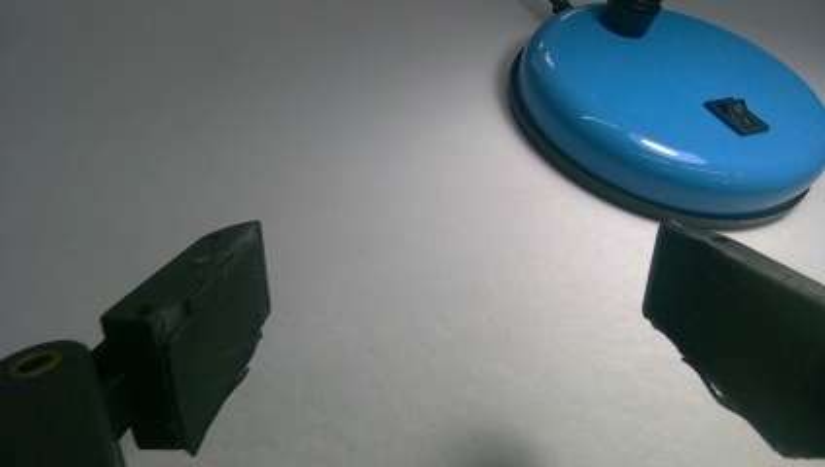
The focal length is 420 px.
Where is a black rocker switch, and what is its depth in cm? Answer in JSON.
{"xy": [736, 115], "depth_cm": 16.9}
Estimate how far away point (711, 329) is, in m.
0.075
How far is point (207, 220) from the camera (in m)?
0.146
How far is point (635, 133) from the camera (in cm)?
16.1
